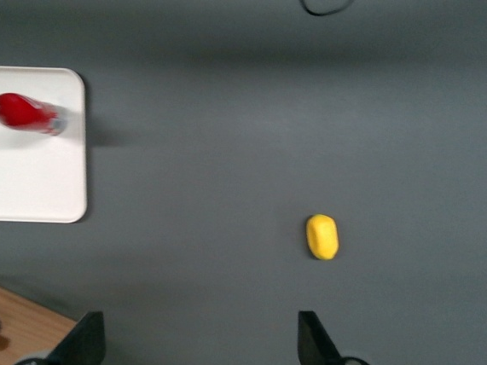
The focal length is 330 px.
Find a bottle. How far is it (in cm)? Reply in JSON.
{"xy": [21, 112], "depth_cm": 44.9}
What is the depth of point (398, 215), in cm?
59.8
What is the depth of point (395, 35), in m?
0.556
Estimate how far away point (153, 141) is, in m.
0.573
